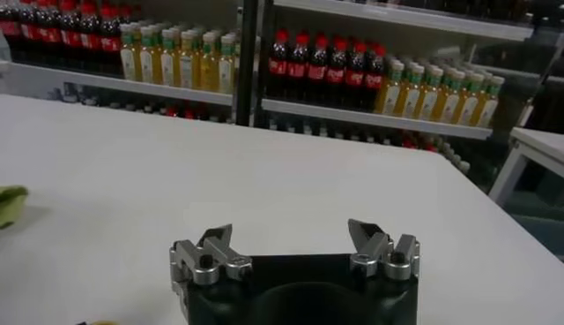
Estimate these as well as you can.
camera range to pixel (511, 110):
1.023 m.
camera range to pixel (189, 116):
1.159 m.
camera range to pixel (6, 182):
0.358 m.
camera range to pixel (146, 79):
1.090 m.
camera range to pixel (315, 218):
0.378 m.
camera range to pixel (34, 61):
1.081 m.
